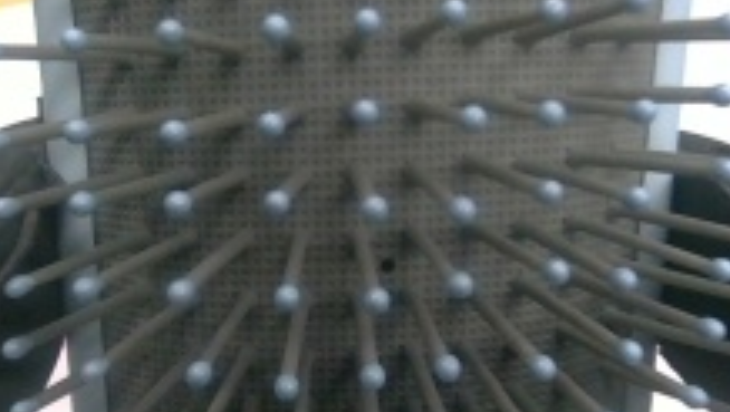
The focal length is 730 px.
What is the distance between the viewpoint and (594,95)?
8.2 cm

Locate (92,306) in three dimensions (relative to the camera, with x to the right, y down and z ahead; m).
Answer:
(-0.032, 0.012, 0.083)

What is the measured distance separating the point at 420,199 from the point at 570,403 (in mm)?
32

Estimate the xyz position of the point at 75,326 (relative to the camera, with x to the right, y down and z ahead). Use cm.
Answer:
(-3.3, 1.4, 8.2)

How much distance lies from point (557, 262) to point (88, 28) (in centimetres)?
5.9

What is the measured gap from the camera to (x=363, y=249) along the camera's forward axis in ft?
0.271

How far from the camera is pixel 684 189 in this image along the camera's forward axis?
0.091 m

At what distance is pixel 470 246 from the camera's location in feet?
0.292

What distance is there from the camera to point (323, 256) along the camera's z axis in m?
0.086

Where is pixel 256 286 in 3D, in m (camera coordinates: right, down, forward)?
(-0.013, 0.010, 0.086)

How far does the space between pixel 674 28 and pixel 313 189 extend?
4.3cm

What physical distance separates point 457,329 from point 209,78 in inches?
1.66

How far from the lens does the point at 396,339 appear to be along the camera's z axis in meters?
0.089

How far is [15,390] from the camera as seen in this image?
7.7 centimetres

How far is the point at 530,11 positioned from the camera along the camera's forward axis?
0.270ft

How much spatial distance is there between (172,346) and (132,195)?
2.0cm

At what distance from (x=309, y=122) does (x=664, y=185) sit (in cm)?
4.5

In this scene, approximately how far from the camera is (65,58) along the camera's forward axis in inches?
2.96
